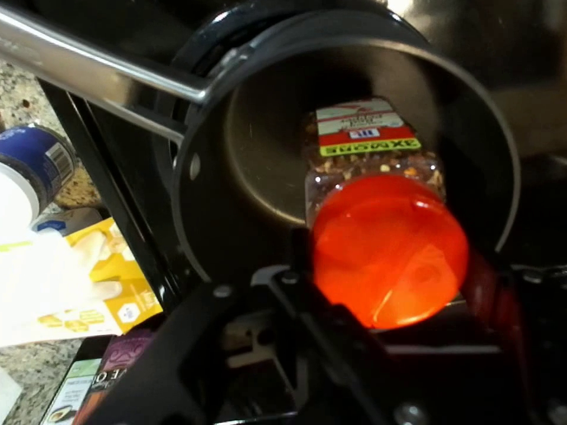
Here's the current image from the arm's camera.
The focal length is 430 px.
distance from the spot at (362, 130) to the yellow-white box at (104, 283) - 31.4 cm
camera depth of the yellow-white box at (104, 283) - 41.5 cm
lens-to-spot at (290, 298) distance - 11.4 cm
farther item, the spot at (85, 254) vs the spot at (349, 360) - The spot at (85, 254)
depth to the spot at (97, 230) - 39.1 cm
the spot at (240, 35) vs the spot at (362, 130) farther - The spot at (240, 35)
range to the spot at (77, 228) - 39.9 cm
